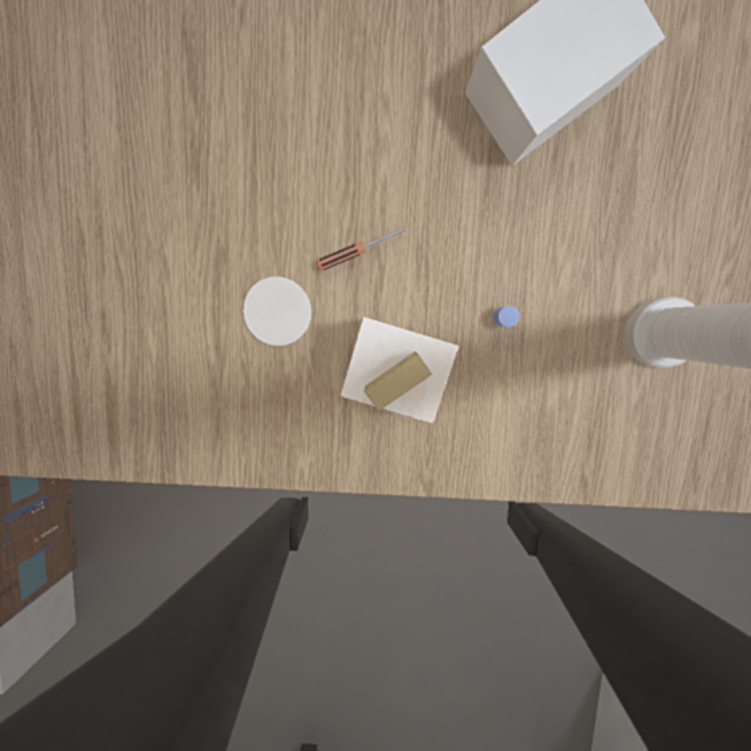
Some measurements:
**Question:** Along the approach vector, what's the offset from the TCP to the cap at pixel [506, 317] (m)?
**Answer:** approx. 0.374m

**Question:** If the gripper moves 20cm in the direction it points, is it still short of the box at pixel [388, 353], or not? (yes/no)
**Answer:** yes

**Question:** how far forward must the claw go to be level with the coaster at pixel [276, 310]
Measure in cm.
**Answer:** approx. 40.1cm

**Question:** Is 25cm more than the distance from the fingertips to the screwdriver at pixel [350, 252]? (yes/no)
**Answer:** no

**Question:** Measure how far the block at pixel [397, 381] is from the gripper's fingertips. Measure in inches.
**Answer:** approx. 10.9in

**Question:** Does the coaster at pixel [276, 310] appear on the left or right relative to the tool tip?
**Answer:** left

